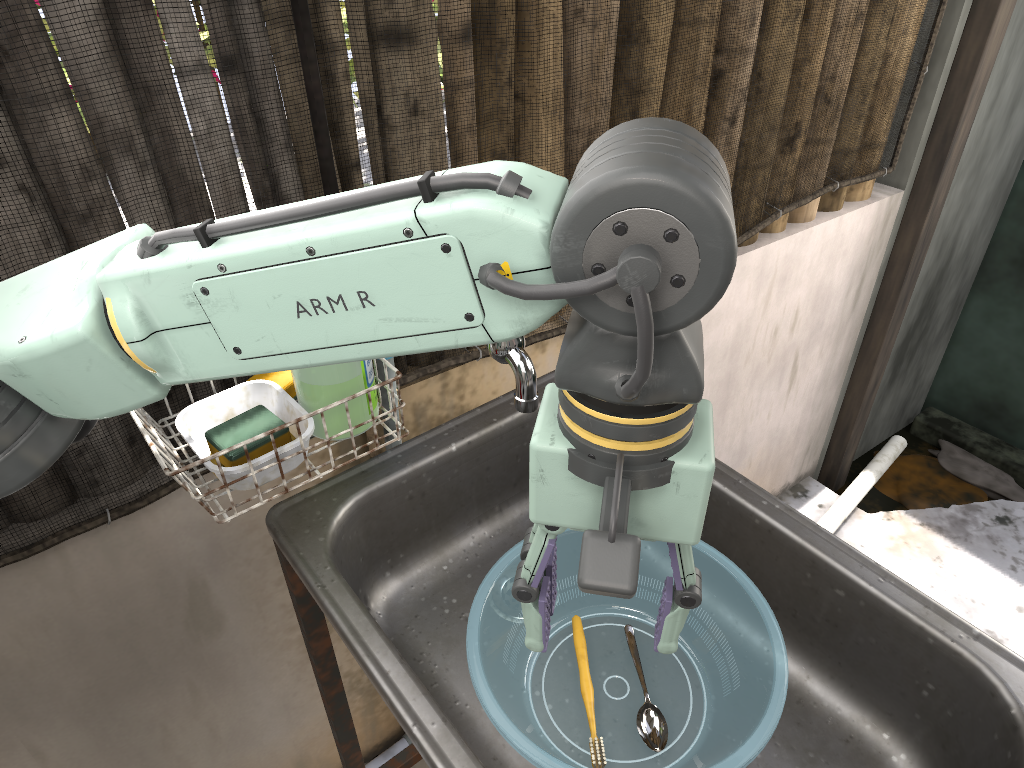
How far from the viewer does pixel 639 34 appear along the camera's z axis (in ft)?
2.941

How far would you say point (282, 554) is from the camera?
73.0cm

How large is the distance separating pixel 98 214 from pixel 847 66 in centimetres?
111.0

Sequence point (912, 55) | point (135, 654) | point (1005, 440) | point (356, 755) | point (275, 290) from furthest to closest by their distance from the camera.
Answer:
point (1005, 440)
point (912, 55)
point (356, 755)
point (135, 654)
point (275, 290)

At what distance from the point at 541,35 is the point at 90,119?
0.463 meters

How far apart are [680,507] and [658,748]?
1.408 feet

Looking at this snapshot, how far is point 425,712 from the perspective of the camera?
0.554 m

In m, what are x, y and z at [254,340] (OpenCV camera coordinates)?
(-0.116, -0.020, 0.324)

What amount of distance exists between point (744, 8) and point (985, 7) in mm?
583

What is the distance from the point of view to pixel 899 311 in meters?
1.589

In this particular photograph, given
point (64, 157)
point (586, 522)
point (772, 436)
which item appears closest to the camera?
point (586, 522)

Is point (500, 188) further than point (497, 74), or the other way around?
point (497, 74)

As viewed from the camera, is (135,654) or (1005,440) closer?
(135,654)

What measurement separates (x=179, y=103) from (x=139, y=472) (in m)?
0.392

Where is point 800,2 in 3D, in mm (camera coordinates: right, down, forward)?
(407, -538, 1013)

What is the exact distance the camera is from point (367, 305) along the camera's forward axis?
0.301 m

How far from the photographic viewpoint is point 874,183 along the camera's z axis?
146.7cm

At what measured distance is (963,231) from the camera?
5.567ft

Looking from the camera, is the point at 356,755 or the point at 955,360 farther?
the point at 955,360

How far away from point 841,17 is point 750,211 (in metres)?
0.316

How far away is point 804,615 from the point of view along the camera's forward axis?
0.710 meters

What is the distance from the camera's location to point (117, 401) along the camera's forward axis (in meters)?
0.355

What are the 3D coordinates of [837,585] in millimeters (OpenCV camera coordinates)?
(303, 188, 669)
